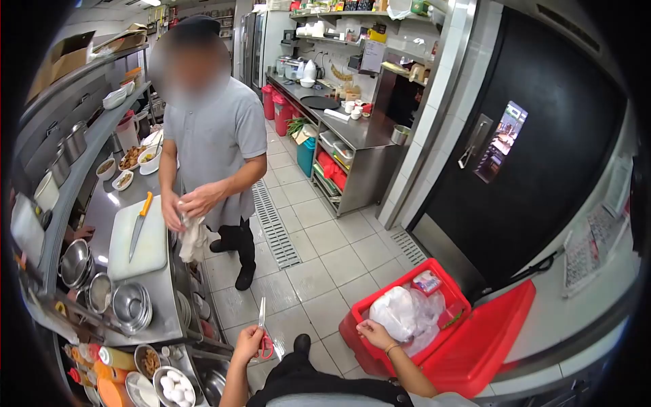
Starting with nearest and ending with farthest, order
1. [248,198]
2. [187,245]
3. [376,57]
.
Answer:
[187,245], [248,198], [376,57]

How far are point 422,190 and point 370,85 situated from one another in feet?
3.69

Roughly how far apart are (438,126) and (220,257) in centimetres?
186.9

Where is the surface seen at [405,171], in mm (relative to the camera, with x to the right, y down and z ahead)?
(588, -253, 1536)

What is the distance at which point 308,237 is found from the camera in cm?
176.2

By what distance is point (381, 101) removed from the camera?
1808 mm

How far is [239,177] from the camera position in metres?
0.61

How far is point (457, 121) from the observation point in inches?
46.00

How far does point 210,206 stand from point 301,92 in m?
2.25

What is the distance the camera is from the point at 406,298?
3.156 feet

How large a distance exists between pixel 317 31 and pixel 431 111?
1843 mm

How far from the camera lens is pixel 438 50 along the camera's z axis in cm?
94.0

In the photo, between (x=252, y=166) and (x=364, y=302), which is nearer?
(x=252, y=166)

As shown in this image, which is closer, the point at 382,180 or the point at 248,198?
the point at 248,198

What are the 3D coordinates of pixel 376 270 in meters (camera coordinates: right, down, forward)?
(0.379, 0.545, 1.627)

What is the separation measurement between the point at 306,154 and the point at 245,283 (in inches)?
53.78

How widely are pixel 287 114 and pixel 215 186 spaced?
91.14 inches

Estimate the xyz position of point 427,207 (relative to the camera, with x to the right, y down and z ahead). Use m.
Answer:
(0.870, 0.032, 1.715)

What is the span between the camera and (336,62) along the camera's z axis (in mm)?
2090

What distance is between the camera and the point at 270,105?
2.87 metres

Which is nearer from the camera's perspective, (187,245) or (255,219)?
(187,245)

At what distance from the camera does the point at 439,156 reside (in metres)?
1.35

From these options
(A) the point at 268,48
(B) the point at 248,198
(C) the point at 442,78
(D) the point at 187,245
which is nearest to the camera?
(D) the point at 187,245
